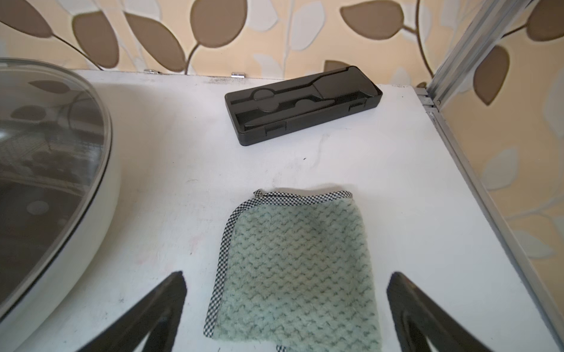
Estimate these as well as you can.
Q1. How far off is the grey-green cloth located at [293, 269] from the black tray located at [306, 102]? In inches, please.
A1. Straight line: 8.6 in.

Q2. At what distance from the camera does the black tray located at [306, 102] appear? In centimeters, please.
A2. That's 30.1 cm.

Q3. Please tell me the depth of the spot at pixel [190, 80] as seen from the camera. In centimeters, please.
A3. Approximately 35.7 cm.

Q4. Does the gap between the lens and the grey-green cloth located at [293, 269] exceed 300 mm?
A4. nope

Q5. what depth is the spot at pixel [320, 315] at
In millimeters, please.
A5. The spot at pixel [320, 315] sits about 177 mm away.

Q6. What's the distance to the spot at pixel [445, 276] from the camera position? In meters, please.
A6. The spot at pixel [445, 276] sits about 0.203 m away.

